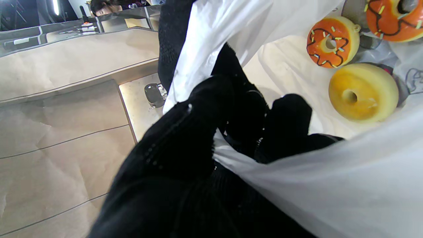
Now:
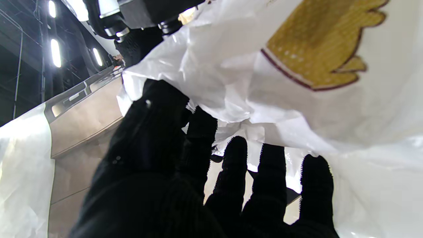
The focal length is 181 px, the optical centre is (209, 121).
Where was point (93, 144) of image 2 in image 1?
[36, 105]
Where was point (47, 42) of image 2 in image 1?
out of view
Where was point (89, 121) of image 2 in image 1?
[35, 76]
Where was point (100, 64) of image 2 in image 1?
[57, 13]
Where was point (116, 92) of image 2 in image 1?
[80, 52]
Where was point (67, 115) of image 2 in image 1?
[7, 60]
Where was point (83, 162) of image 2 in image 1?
[17, 122]
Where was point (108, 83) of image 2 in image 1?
[72, 38]
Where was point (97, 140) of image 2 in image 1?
[43, 101]
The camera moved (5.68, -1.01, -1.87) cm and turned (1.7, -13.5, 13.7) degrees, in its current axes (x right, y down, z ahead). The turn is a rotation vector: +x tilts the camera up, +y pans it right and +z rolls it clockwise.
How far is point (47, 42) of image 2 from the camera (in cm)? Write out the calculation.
Same point in image 1: out of view, so can't triangulate
Estimated depth ≈ 389.1 cm
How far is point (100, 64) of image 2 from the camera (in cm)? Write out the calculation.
Same point in image 1: (57, 13)
Lens distortion: small
Corrected for the turn = (57, 13) rotated by (-1.7, 13.5, -13.7) degrees = (104, 64)
Disparity in x = 104 - 100 = 4 px, too small to triangulate
Estimated depth ≈ 397.5 cm
